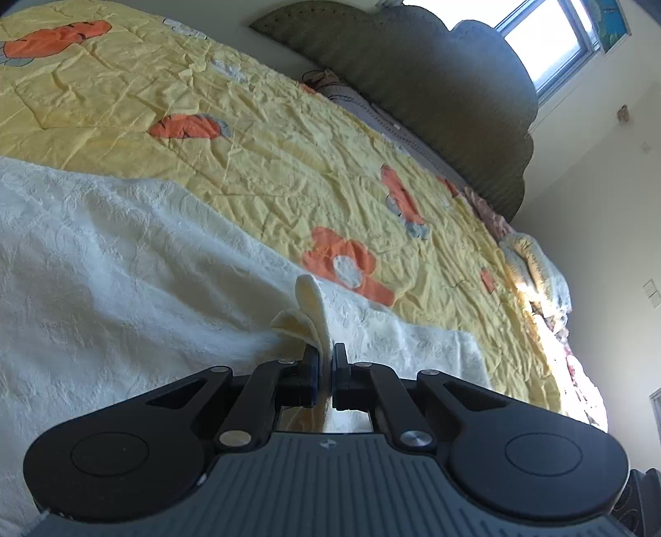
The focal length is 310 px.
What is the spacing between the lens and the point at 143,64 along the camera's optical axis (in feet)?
0.839

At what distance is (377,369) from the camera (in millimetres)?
97

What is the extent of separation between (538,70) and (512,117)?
408 millimetres

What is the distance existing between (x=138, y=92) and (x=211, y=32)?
1141mm

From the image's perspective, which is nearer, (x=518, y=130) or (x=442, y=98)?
(x=442, y=98)

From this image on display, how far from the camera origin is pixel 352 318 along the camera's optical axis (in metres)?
0.190

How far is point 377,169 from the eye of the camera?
52.1 centimetres

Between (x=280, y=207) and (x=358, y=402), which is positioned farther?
(x=280, y=207)

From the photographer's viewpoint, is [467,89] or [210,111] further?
[467,89]

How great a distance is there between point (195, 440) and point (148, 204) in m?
0.137

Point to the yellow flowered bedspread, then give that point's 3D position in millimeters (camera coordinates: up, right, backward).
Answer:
(256, 136), at (156, -78, -311)

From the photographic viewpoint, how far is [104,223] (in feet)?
0.413

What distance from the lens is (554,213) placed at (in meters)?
1.826

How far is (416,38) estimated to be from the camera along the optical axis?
1.035m

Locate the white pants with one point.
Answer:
(124, 264)

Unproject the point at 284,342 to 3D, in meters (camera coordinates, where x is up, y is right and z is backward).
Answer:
(-0.036, -0.023, -0.165)

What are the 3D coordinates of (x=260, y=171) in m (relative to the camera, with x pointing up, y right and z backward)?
(0.102, -0.064, -0.281)

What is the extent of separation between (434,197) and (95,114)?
2.200 ft

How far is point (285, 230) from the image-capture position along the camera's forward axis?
0.249m
